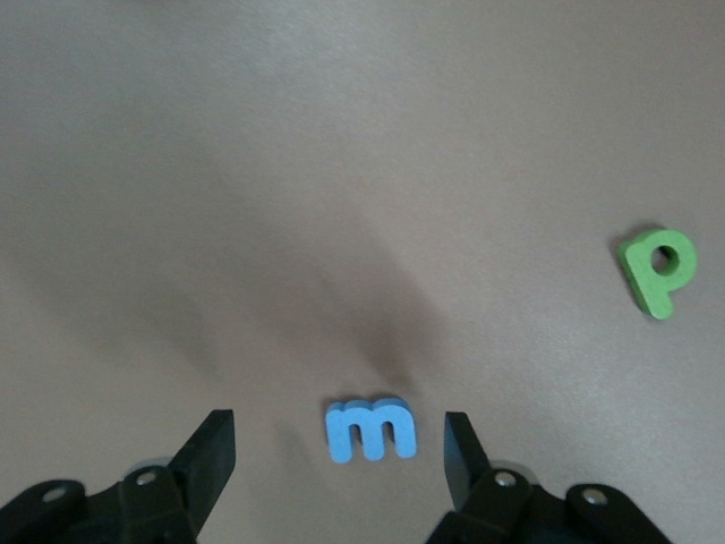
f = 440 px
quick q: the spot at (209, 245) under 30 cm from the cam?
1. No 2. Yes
2.
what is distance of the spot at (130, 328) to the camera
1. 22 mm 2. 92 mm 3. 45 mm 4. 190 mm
4.
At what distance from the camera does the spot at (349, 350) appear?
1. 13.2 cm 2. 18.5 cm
2.
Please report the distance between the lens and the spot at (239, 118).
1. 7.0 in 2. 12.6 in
1.
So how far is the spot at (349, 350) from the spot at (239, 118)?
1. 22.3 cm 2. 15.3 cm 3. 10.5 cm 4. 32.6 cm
3.
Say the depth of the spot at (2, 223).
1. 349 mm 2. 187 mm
2.
